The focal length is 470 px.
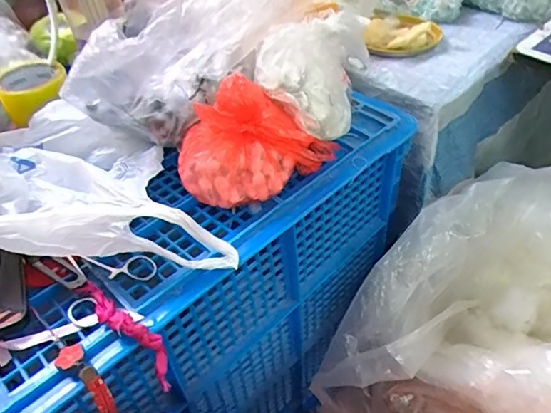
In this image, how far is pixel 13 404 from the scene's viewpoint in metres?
0.357

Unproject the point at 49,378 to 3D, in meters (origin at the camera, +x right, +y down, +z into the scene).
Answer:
(-0.179, 0.136, 0.369)

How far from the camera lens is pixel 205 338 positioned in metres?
0.496

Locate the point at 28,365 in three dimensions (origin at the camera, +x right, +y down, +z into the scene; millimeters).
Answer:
(-207, 134, 390)

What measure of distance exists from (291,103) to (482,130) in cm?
37.9

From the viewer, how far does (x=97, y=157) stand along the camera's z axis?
558mm

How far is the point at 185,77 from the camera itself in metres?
0.502

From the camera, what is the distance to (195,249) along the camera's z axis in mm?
478

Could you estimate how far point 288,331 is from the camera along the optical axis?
624 mm

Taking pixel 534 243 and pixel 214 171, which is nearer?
pixel 214 171

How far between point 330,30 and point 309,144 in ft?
0.428

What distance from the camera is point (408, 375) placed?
0.538m

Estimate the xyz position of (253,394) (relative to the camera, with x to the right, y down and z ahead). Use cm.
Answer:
(-3.1, 26.1, 64.4)

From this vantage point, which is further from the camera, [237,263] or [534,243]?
[534,243]

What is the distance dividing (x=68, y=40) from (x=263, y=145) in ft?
1.453

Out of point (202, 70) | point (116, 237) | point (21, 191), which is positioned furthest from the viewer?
point (202, 70)

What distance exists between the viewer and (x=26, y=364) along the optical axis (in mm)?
390

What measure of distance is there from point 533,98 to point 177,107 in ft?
2.160

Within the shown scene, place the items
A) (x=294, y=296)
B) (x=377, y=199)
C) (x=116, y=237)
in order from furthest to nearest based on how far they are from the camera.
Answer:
(x=377, y=199), (x=294, y=296), (x=116, y=237)

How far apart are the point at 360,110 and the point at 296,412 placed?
20.24 inches

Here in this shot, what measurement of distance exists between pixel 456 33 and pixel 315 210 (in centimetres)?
44.5

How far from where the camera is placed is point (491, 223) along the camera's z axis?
58.2 cm
